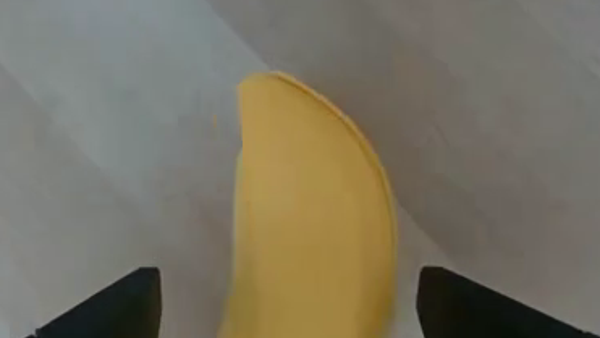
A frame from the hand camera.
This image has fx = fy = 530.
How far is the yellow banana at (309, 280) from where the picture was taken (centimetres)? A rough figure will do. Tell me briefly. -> Measured from the camera, the yellow banana at (309, 280) is 10 centimetres away.
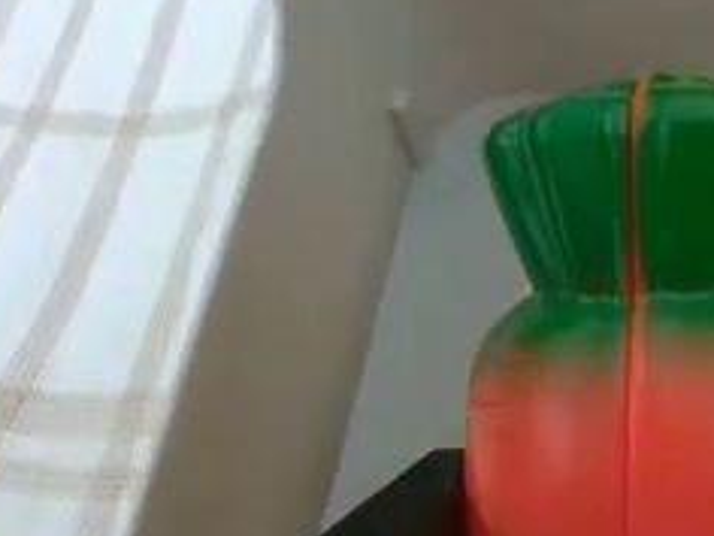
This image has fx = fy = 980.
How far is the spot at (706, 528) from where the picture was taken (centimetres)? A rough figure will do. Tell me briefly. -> Measured from the camera, the spot at (706, 528) is 9 centimetres away.
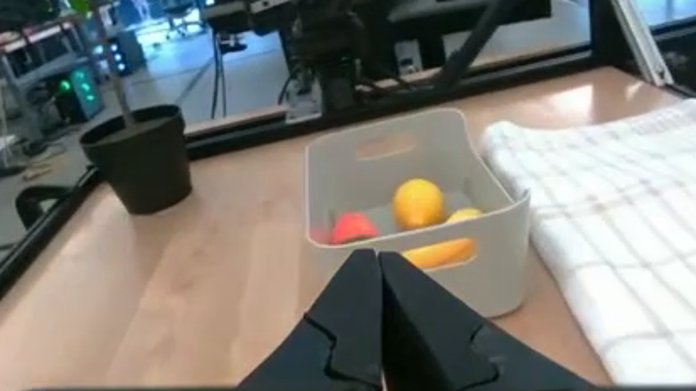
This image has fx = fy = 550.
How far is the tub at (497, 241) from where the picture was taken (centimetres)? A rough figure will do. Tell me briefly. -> Measured from the camera, the tub at (497, 241) is 31 centimetres away.
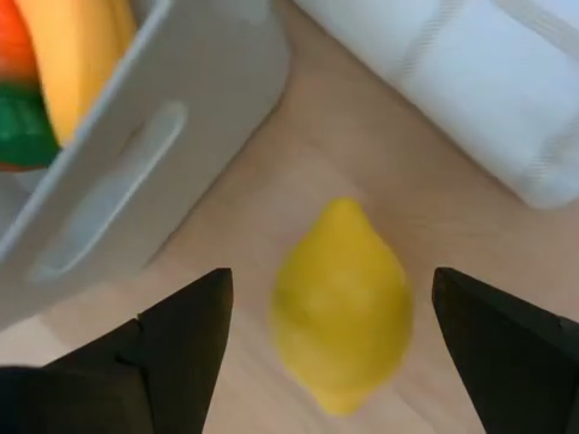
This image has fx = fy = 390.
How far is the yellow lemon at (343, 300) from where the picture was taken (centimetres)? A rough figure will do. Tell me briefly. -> Measured from the camera, the yellow lemon at (343, 300) is 10 centimetres away.
